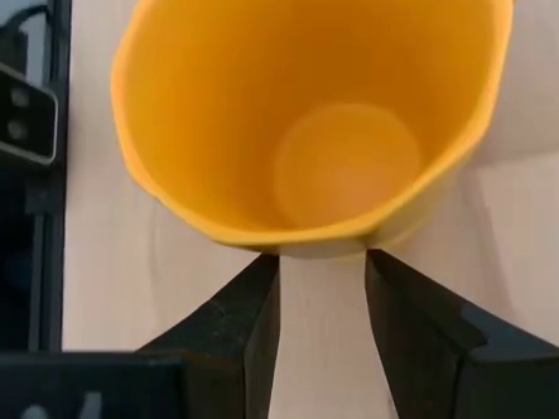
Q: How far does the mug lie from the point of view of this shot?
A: 14.5 centimeters.
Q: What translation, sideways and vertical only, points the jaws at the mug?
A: 0.4 centimeters to the left, 4.5 centimeters up.
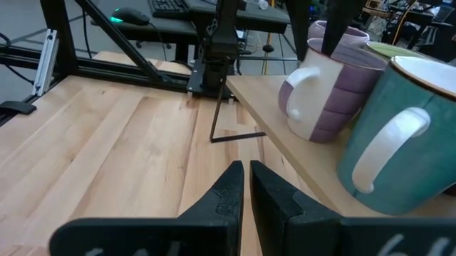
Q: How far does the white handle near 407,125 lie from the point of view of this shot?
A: 14.7 centimeters.
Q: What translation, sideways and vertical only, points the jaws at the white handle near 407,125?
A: 10.6 centimeters to the right, 0.6 centimeters up.
